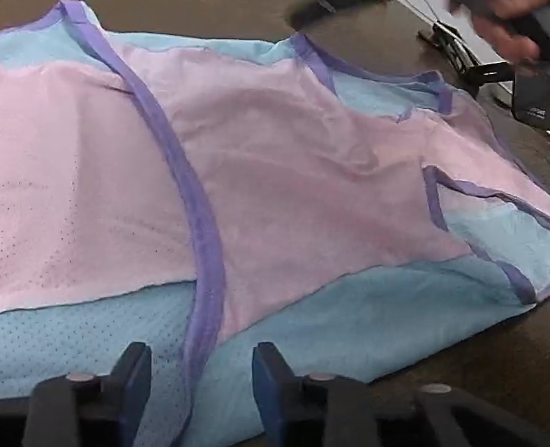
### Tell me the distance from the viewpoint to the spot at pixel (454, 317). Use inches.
Roughly 10.0 inches.

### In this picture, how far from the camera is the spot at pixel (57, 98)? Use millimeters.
Roughly 264 millimeters.

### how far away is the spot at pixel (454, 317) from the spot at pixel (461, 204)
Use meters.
Roughly 0.108 meters.

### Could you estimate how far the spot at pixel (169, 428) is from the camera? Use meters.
Roughly 0.162 meters.

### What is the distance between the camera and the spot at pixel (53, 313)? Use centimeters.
Roughly 17.6 centimeters.

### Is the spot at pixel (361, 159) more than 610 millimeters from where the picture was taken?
No.

